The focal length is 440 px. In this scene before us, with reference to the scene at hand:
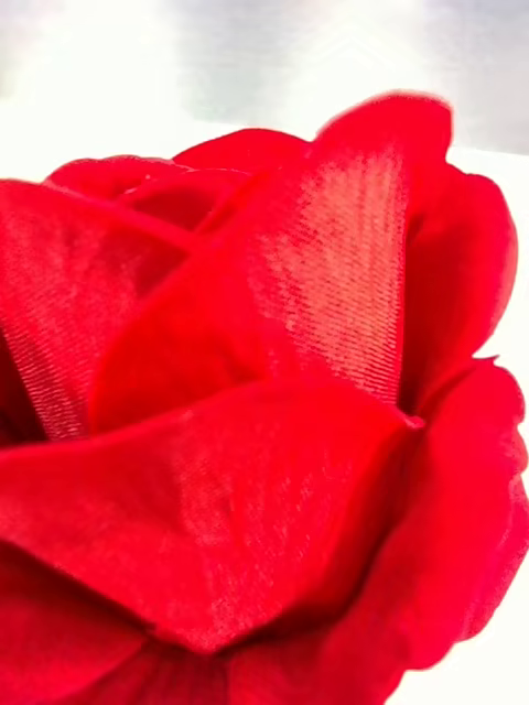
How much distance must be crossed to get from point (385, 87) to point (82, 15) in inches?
10.11

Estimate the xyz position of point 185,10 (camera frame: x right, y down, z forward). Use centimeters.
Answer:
(-6.2, -29.1, 36.2)

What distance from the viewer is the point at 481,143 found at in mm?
363

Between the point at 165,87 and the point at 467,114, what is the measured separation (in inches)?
10.09

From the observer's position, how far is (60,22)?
0.344 meters

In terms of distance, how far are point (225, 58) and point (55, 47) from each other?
134 millimetres

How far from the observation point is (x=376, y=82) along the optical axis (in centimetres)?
36.8

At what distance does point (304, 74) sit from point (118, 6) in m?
0.164

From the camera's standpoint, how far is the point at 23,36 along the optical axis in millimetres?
337

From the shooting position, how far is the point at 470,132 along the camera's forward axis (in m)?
0.366

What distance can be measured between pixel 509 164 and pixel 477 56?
11.7cm

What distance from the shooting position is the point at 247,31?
14.36 inches

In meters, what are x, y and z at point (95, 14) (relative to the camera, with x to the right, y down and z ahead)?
(-0.134, -0.278, 0.350)

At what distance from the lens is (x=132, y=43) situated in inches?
13.69

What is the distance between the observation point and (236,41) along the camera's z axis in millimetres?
361

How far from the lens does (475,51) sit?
390mm

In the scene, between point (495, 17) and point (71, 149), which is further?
point (495, 17)

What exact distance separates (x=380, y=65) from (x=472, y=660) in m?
0.449

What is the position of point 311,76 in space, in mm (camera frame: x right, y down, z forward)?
(44, -234, 361)
